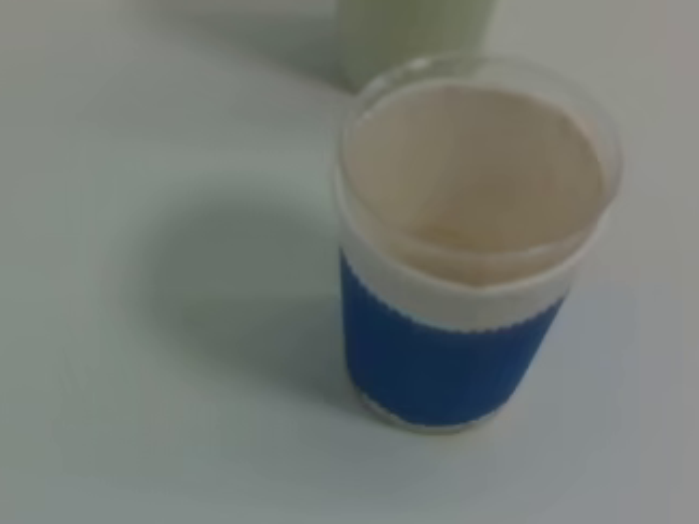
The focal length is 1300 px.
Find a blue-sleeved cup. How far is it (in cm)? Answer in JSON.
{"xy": [477, 162], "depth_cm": 37.8}
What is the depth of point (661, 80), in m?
0.501
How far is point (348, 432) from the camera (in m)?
0.414
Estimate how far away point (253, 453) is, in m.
0.409
